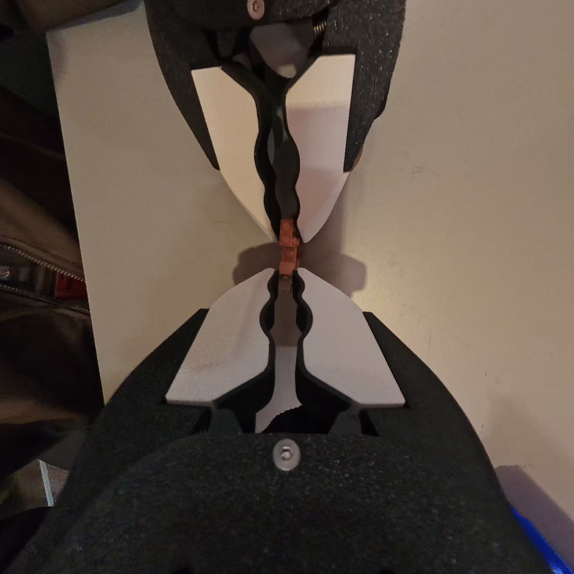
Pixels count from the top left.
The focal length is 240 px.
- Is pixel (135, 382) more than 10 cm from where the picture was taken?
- No.
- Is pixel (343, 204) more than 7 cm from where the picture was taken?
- Yes.
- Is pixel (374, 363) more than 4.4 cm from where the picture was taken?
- Yes.
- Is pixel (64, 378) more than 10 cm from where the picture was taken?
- Yes.
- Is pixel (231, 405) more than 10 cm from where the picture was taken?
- No.
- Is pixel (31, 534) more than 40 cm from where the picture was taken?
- No.
